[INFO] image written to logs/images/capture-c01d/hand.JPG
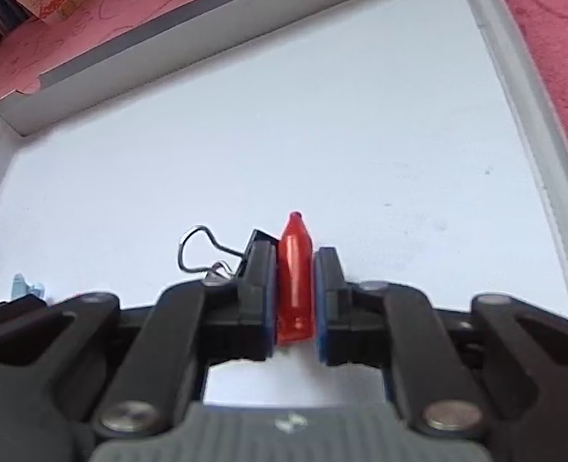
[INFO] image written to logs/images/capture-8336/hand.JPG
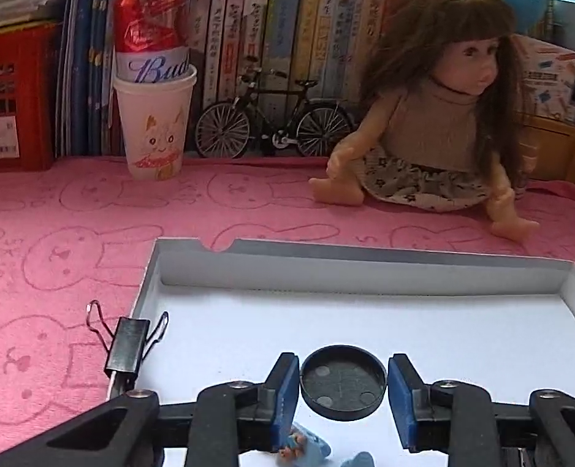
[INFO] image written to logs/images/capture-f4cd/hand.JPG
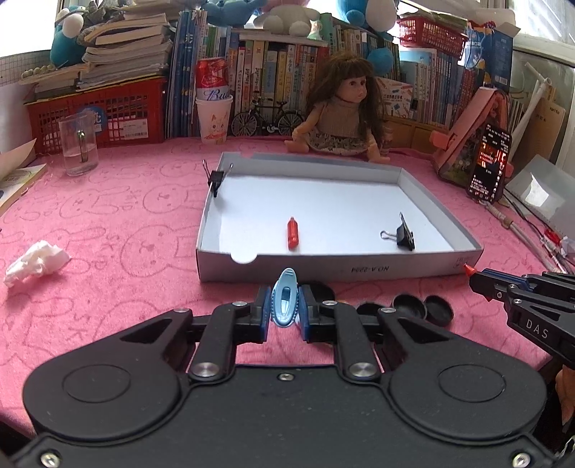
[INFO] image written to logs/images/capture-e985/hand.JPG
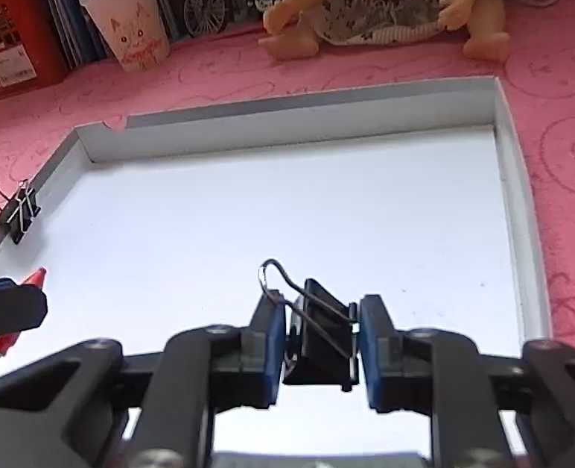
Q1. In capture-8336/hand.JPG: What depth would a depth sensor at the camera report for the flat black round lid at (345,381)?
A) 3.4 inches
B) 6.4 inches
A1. B

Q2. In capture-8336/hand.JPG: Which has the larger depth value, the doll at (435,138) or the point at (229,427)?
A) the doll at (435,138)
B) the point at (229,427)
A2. A

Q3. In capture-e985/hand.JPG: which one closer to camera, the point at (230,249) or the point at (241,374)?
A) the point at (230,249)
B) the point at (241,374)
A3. B

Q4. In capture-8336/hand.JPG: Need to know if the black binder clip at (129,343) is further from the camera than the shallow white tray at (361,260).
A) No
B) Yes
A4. A

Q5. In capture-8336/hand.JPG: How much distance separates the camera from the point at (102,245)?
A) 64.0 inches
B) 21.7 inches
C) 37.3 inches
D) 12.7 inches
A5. D

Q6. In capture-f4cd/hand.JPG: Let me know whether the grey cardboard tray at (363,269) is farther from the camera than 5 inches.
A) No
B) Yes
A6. B

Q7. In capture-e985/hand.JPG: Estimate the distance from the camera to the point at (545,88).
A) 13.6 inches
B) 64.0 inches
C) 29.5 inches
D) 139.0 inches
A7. A

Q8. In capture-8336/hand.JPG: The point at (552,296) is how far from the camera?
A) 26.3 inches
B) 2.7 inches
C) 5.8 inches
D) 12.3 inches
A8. D

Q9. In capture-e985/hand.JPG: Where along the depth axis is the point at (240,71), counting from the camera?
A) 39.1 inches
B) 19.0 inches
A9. B

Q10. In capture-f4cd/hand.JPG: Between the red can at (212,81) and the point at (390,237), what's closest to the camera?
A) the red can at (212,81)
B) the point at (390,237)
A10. B

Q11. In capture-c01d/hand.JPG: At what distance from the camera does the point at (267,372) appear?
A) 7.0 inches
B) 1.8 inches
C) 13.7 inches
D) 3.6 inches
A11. A

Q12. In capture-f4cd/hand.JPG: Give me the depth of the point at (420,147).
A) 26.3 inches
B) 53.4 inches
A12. A

